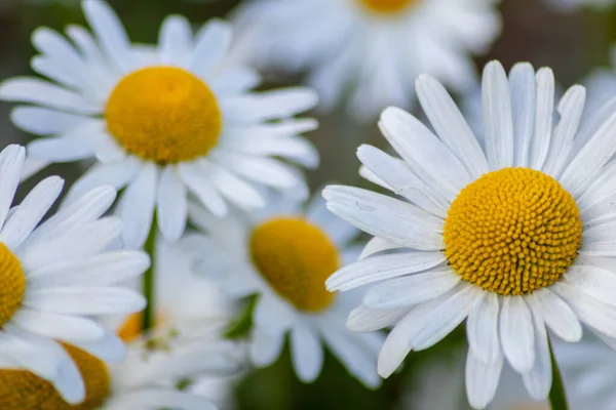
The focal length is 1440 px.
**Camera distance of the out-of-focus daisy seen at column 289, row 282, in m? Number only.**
0.236

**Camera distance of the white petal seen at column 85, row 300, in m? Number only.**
0.184

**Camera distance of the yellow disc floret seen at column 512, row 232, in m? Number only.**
0.190

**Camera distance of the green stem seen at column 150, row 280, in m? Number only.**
0.222

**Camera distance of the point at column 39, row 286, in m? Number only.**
0.188

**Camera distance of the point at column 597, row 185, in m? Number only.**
0.194

